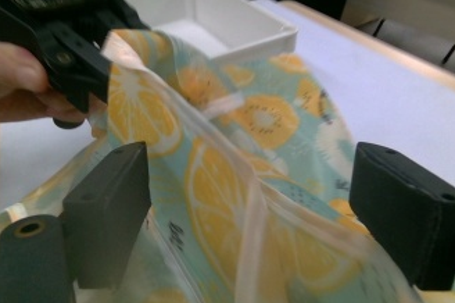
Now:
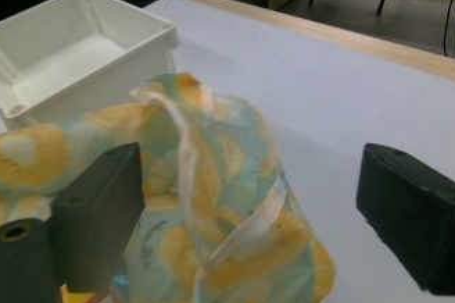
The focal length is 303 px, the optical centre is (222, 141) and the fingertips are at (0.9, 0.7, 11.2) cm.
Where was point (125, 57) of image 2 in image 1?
[238, 52]
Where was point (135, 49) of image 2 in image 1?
[252, 46]
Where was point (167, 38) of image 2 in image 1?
[286, 41]
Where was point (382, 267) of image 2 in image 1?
out of view
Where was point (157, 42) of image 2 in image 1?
[276, 43]
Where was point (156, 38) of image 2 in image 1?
[277, 39]
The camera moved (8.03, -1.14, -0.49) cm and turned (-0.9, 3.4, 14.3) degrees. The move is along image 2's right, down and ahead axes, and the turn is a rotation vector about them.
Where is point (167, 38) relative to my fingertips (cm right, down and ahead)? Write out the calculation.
Match in image 1: (286, 41)
Lens distortion: small
Without the rotation = (286, 41) rotated by (0.9, -3.4, -14.3) degrees = (241, 26)
Disparity in x = 241 - 167 = 74 px
Pixels from centre = 241 - 222 = 19 px
Depth = (focal length * move right - pixels from centre * move ahead) / disparity = (303 * 8.03 - 19 * (-0.49)) / 74 = (2433.09 - (-9.31)) / 74 = 2442.4 / 74 = 33.0 cm
Right of the camera = (x - centre x) * depth / focal length = (167 - 222) * 33.0 / 303 = -6.0 cm
Down from the camera = (y - centre y) * depth / focal length = (38 - 141) * 33.0 / 303 = -11.2 cm
Offset = (right, down, depth) - fingertips = (-6.0, -11.2, 33.0) - (0.9, 0.7, 11.2) = (-6.9, -11.9, 21.8) cm
Would the fingertips close on that exact spot? no
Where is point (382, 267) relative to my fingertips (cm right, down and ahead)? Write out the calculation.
Match in image 1: out of view, so can't triangulate
Estimated depth ≈ 20.3 cm
Right of the camera = (x - centre x) * depth / focal length = (382 - 222) * 20.3 / 303 = 10.7 cm
Down from the camera = (y - centre y) * depth / focal length = (267 - 141) * 20.3 / 303 = 8.4 cm
Offset = (right, down, depth) - fingertips = (10.7, 8.4, 20.3) - (0.9, 0.7, 11.2) = (9.8, 7.7, 9.1) cm
Would the fingertips close on that exact spot? no
